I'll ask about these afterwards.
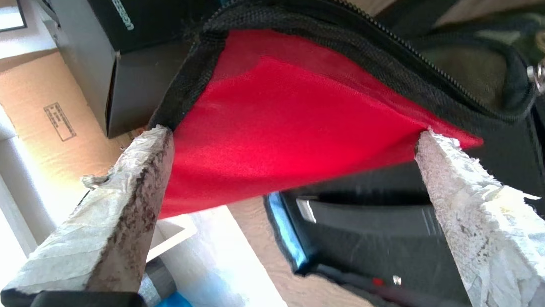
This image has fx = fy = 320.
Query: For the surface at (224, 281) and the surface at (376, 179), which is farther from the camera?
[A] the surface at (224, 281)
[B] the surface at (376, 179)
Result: [A] the surface at (224, 281)
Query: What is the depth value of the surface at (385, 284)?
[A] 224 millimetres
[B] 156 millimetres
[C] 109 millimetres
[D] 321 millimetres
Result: [D] 321 millimetres
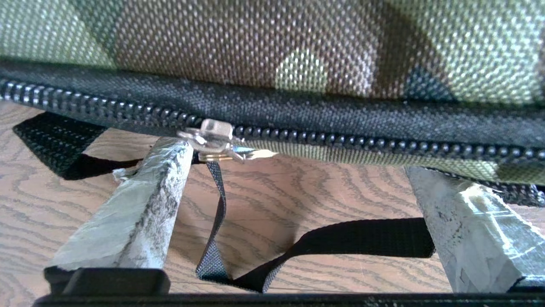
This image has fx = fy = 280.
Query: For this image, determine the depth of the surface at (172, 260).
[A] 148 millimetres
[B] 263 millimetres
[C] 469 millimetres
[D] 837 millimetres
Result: [B] 263 millimetres
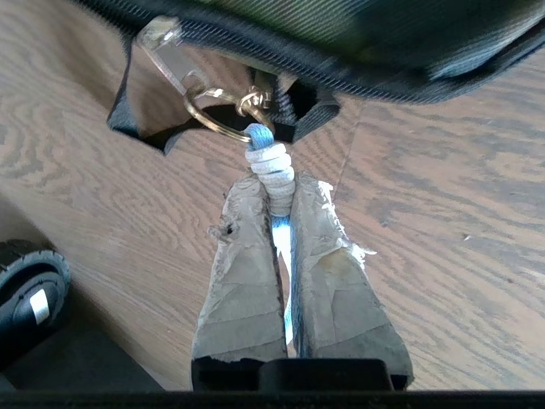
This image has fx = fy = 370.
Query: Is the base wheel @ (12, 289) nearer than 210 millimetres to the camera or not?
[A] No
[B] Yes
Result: [A] No
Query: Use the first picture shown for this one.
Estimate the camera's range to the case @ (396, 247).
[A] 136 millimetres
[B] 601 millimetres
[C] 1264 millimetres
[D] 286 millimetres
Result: [D] 286 millimetres
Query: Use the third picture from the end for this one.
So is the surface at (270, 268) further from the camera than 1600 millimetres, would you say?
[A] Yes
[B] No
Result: [B] No
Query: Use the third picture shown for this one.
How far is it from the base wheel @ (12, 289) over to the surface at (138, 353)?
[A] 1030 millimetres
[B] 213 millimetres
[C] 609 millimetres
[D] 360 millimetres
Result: [B] 213 millimetres
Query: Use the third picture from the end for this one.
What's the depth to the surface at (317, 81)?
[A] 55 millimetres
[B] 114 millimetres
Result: [B] 114 millimetres
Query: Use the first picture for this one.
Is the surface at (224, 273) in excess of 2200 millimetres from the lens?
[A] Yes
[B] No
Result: [B] No
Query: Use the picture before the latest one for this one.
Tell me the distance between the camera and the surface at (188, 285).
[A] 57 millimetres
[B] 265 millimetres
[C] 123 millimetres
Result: [B] 265 millimetres
